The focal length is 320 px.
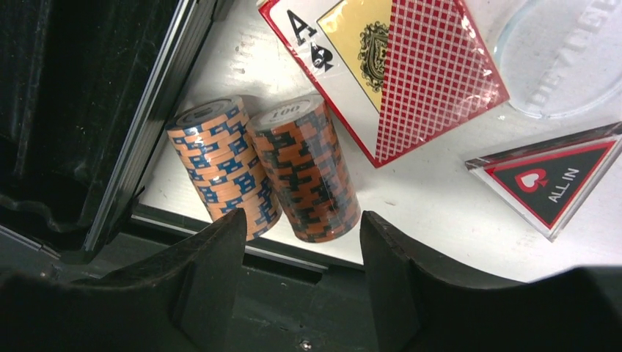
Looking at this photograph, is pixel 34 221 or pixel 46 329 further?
pixel 34 221

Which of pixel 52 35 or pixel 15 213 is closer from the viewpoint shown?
pixel 52 35

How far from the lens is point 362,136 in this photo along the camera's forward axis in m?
0.150

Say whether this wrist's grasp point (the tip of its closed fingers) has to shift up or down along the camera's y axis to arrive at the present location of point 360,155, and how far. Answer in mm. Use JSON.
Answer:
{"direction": "up", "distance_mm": 30}

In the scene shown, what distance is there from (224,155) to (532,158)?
15.2cm

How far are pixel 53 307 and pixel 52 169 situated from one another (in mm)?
201

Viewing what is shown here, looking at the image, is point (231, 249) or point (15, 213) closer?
point (231, 249)

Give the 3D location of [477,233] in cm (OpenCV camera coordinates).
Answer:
(10.4, 3.6, 19.4)

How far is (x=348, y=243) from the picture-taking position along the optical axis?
216 millimetres

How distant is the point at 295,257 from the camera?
23.6 centimetres

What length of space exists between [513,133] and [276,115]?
118mm

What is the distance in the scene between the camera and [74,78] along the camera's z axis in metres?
0.163

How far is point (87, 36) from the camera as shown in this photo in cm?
15.1

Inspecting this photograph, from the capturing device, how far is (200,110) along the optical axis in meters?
0.161

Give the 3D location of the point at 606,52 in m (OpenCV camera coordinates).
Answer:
(0.127, -0.052, 0.134)

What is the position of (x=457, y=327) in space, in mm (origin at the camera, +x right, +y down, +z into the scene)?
(26, 27, 55)

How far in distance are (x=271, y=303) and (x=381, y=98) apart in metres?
0.197

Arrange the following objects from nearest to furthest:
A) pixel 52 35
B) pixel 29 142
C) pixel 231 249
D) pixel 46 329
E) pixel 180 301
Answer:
pixel 46 329
pixel 180 301
pixel 231 249
pixel 52 35
pixel 29 142

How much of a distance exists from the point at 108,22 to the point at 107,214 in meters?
0.094

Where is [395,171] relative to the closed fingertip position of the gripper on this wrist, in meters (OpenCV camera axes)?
(0.052, -0.020, 0.031)

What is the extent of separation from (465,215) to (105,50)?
0.708 ft

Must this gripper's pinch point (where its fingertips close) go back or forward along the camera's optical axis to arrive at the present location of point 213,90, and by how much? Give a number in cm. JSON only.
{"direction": "forward", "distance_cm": 2.2}

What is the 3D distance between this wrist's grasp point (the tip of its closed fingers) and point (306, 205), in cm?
0.7

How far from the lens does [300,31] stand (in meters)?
0.129

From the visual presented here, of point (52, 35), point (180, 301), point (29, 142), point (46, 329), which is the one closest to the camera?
point (46, 329)

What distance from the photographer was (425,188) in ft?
0.601

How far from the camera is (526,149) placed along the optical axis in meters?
0.159
